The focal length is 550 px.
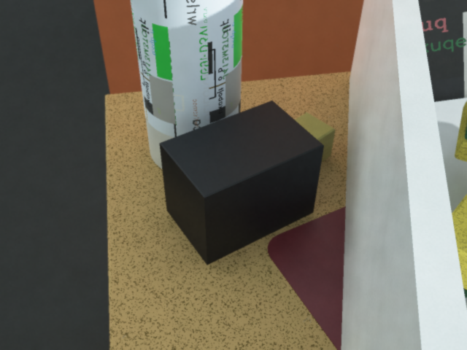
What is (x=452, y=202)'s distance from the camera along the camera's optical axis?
418 mm

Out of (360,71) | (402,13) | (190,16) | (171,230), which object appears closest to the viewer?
(402,13)

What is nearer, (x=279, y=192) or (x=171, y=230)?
(x=279, y=192)

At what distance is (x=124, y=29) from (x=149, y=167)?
0.971ft

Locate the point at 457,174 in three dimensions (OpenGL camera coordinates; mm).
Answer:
(179, 0, -440)

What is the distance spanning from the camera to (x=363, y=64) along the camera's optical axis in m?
0.414

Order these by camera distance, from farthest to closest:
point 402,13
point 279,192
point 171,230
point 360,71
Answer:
point 360,71 > point 171,230 > point 279,192 > point 402,13

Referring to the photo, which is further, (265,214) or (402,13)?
(265,214)

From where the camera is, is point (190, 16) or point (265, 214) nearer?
point (190, 16)

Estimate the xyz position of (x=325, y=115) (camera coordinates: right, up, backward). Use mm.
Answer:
(84, 54, -500)

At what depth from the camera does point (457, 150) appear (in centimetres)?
39.4

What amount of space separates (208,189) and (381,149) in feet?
0.366

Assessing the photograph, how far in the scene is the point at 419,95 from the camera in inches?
9.14

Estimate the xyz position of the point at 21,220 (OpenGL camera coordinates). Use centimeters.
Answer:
(-48.0, -10.3, -124.9)

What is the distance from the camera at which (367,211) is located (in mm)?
291

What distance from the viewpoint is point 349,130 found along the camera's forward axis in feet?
1.524

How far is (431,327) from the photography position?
152mm

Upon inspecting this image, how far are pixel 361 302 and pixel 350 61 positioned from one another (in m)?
0.558

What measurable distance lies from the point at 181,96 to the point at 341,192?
14.5 centimetres

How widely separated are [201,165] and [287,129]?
68 mm

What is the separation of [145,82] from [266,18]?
0.350 metres

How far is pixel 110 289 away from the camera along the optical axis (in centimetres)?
36.3

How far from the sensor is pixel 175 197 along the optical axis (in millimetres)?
381
